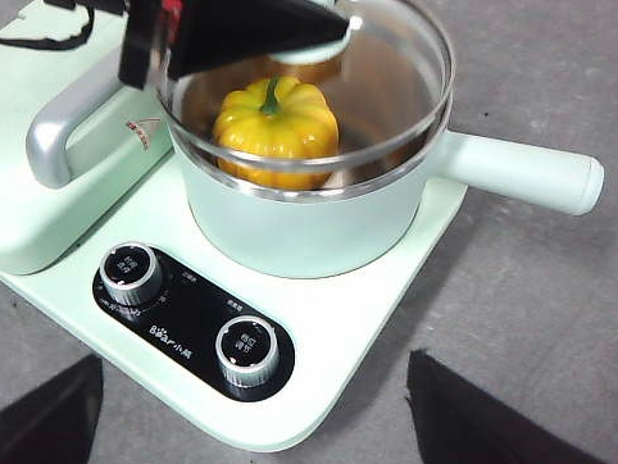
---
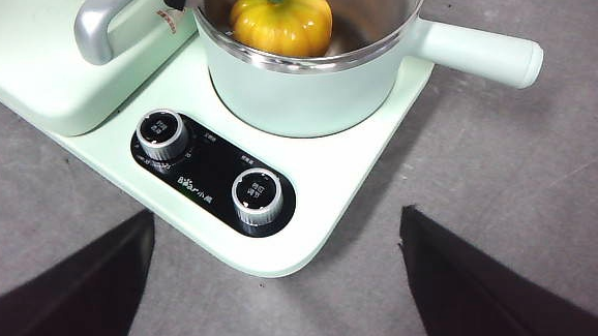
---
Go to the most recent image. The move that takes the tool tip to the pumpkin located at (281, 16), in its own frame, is 0.00 meters right, 0.01 meters up and 0.24 meters forward.
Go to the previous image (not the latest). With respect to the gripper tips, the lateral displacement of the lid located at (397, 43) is 0.08 meters right.
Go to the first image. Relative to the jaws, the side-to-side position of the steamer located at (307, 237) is 0.03 meters right.
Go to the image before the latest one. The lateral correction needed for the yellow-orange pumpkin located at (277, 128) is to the right.
